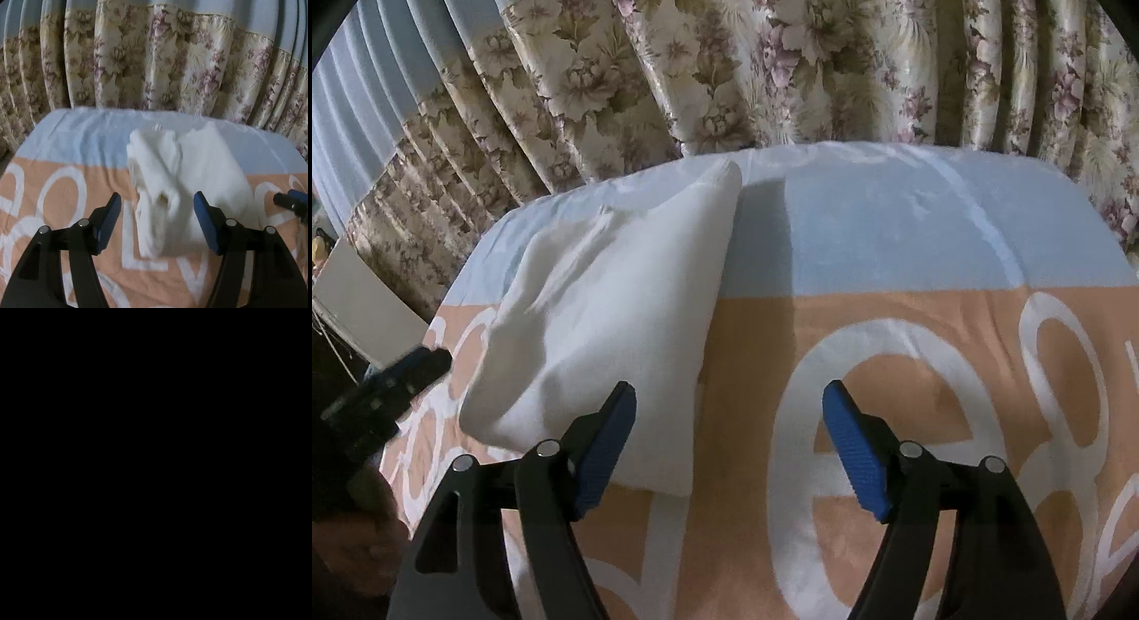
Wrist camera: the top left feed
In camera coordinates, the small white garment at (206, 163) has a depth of 10.3 in.
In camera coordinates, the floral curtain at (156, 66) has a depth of 19.6 in.
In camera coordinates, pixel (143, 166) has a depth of 9.1 in.
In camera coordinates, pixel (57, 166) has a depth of 10.2 in.
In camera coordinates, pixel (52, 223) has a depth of 6.9 in.
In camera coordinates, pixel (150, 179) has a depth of 8.4 in.
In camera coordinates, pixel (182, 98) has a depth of 26.1 in.
